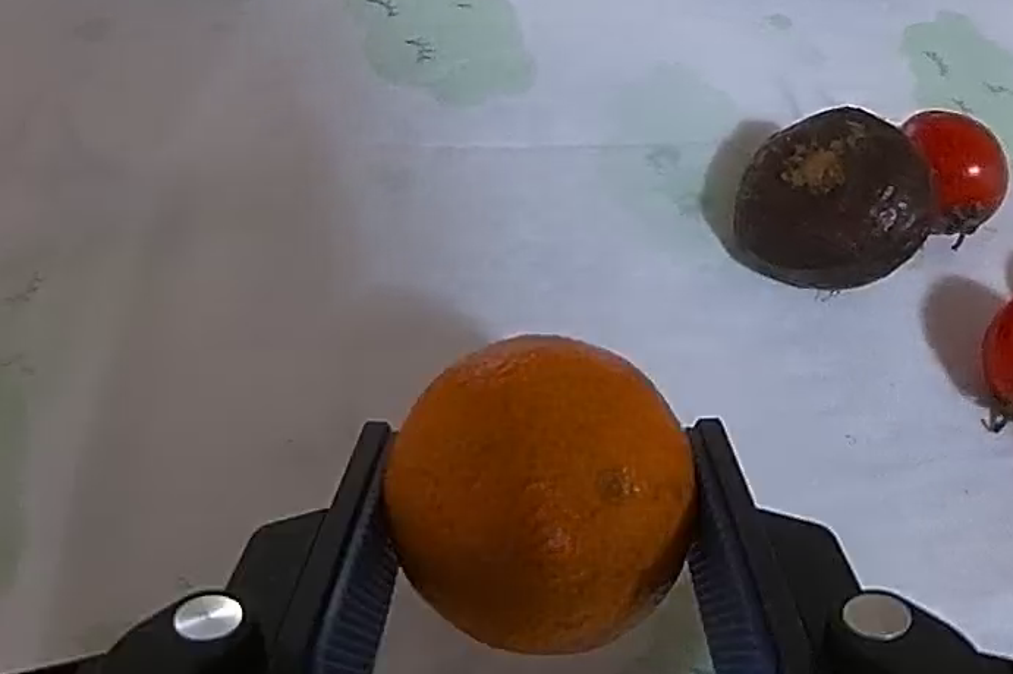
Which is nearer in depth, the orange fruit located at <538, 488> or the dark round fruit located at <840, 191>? the orange fruit
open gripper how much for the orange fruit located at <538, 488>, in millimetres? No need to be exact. about 36 mm
